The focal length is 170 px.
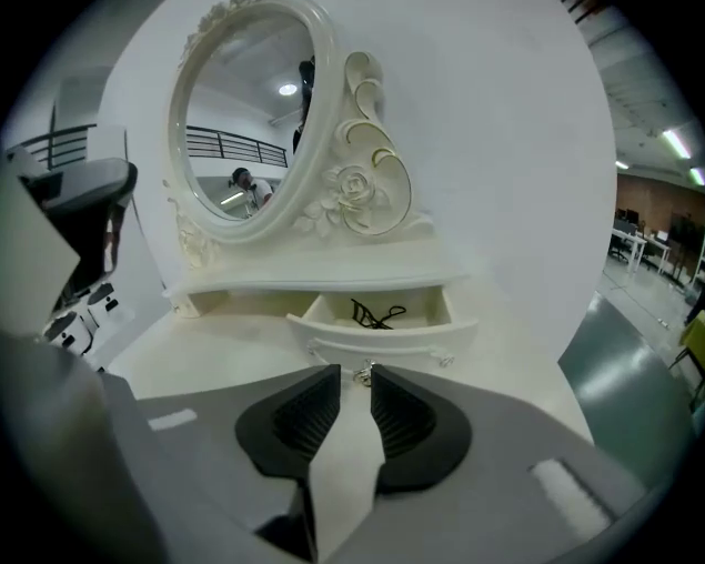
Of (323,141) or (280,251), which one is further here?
(280,251)

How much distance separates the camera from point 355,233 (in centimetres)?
28.3

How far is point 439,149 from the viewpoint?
198 millimetres

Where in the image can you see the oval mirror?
(248, 122)

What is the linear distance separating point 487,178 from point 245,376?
0.470 m

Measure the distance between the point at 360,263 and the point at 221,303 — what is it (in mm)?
426

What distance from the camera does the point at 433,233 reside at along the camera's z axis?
10.26 inches

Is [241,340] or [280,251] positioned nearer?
[241,340]

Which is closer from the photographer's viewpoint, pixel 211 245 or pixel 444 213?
pixel 444 213

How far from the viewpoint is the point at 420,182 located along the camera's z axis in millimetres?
228

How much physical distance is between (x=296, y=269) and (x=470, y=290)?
0.987 ft

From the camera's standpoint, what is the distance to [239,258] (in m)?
0.366

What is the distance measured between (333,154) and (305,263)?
18.5 centimetres

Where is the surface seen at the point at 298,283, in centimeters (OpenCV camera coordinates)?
(-6.9, 0.2, 20.6)

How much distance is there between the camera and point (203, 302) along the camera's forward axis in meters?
0.363

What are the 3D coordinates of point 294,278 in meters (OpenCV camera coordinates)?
(-0.078, -0.005, 0.220)

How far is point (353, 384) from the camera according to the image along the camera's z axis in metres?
0.164

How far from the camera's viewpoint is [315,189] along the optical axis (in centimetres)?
25.9
